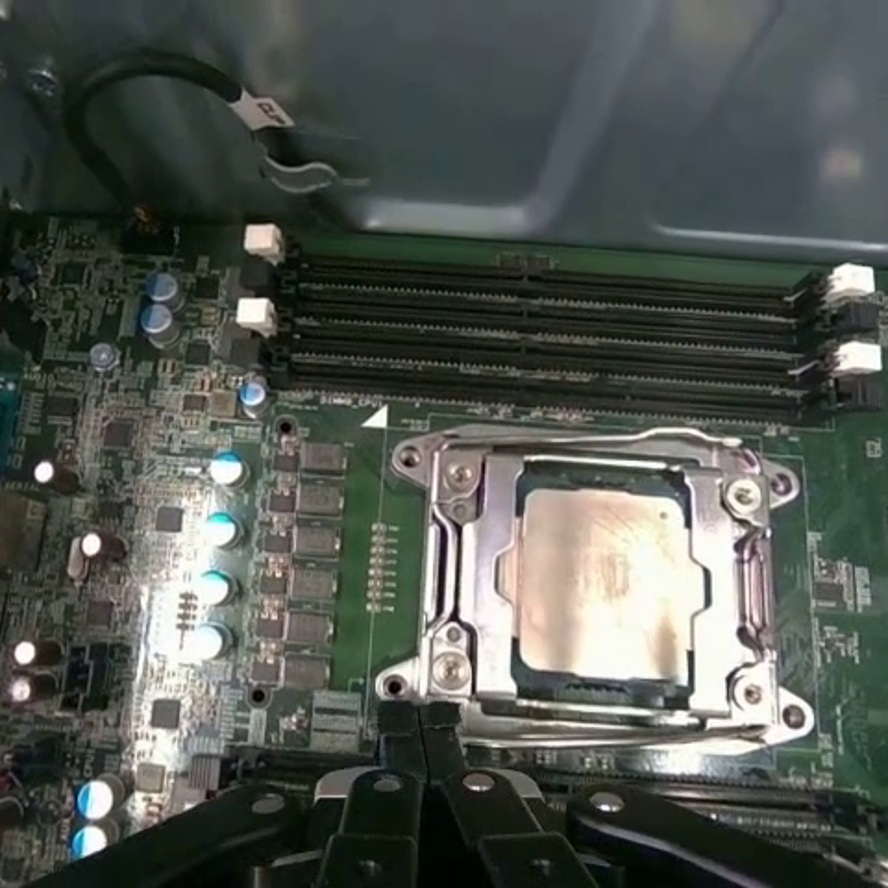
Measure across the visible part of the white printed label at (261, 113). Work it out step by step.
Real span ≈ 1.0 cm
Opposite edges: (242, 94), (275, 127)
Span in pixels = √((275 − 242)² + (127 − 94)²) = 47 px
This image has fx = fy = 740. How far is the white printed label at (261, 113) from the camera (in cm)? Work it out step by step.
Distance from the camera = focal length × real span ÷ span in pixels = 740 × 1.0 ÷ 47 = 15.7 cm
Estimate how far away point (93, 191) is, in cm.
19.0
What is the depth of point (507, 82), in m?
0.149
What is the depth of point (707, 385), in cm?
18.9
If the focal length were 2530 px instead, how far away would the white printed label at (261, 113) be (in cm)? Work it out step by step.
Distance from the camera = focal length × real span ÷ span in pixels = 2530 × 1.0 ÷ 47 = 53.8 cm
